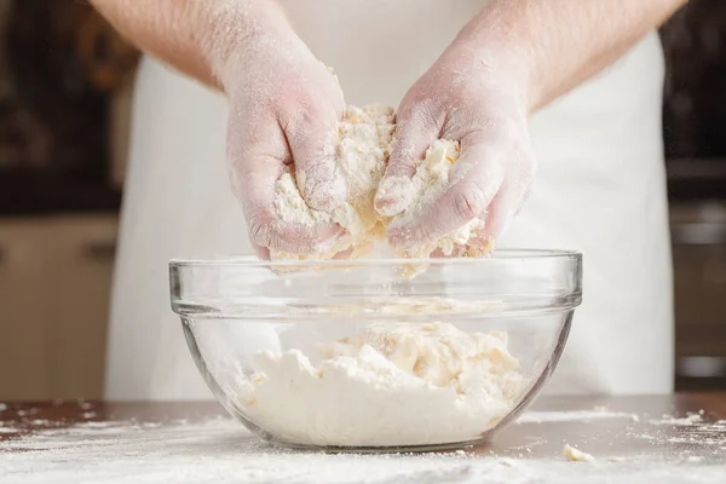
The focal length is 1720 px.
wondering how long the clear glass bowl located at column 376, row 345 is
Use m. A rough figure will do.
That's around 0.21 m.

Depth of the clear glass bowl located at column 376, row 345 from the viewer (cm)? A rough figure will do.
Its depth is about 94 cm.

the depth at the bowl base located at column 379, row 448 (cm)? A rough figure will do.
94 cm from the camera.

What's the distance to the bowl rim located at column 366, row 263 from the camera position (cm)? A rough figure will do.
Maybe 91 cm.

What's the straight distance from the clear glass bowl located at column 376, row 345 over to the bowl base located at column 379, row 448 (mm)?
Approximately 56 mm.

